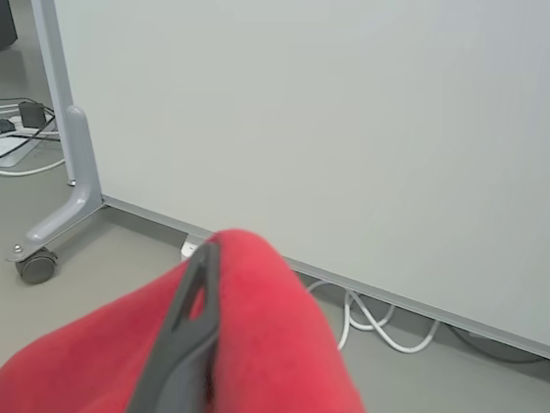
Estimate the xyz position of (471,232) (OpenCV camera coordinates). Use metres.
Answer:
(0.231, 0.031, 0.591)

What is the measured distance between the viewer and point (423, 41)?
1.685 ft

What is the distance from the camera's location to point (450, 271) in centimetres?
62.7

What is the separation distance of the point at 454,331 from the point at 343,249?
0.692ft

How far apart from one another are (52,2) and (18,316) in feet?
1.574

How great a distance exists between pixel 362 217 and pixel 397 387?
235mm

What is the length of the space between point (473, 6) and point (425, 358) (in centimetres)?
46.1

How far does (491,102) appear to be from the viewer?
51.4 centimetres

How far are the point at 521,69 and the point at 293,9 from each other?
24.2 cm

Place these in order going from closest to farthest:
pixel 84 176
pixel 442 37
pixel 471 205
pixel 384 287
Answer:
pixel 442 37, pixel 471 205, pixel 384 287, pixel 84 176

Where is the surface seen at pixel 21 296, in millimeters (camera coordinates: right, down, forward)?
(-416, 147, 741)

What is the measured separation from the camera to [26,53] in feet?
6.108

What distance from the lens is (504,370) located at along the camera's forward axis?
684 mm

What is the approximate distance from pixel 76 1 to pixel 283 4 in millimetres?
323

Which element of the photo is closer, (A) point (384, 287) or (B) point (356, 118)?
(B) point (356, 118)

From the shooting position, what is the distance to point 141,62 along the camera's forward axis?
67.9cm

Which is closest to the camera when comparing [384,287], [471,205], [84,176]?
[471,205]

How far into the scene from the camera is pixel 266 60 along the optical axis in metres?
0.597

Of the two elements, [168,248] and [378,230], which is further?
[168,248]

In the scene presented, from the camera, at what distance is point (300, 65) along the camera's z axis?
58.1cm

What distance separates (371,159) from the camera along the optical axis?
603 mm

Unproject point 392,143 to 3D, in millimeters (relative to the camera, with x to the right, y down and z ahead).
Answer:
(135, -73, 581)
